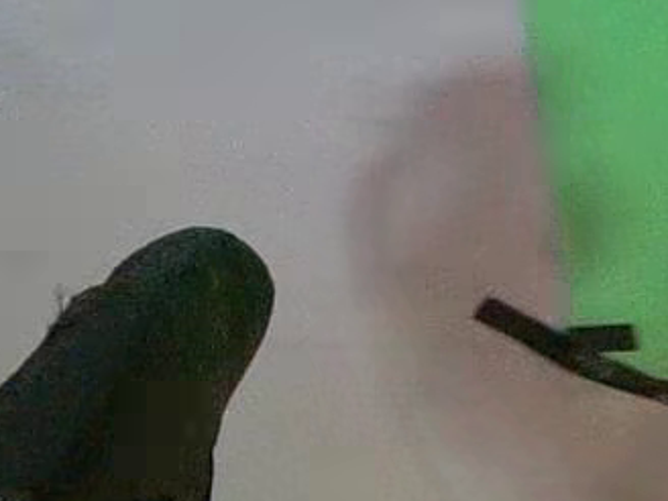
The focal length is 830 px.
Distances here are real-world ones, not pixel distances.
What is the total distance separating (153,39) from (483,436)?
24.0 centimetres

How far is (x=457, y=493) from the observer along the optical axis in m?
0.44

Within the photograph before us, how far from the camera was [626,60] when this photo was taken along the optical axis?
276 millimetres

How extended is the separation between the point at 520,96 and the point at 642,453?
0.20 m

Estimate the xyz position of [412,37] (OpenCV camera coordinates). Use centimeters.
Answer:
(2.8, -7.6, 29.1)

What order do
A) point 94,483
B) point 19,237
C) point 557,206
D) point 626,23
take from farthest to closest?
point 19,237
point 557,206
point 626,23
point 94,483

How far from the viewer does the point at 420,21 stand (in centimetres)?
28.6

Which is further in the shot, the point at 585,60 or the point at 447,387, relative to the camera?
the point at 447,387

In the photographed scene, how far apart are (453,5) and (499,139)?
0.06 metres

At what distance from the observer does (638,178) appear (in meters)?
0.30

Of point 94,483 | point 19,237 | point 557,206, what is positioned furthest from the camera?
point 19,237

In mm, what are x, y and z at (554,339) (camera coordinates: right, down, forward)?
(98, 39, 361)

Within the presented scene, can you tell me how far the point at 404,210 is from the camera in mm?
338

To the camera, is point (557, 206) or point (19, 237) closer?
point (557, 206)

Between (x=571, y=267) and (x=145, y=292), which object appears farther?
(x=571, y=267)

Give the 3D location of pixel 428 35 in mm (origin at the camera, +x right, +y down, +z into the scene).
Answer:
(34, -76, 289)

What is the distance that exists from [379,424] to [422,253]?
11.1cm

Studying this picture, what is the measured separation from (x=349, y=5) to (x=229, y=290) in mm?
216

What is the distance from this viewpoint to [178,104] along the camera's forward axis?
330 mm

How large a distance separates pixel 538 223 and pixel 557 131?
0.139ft

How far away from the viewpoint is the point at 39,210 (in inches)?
14.91

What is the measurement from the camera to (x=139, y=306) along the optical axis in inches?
3.20

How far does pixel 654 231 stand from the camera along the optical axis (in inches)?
12.44
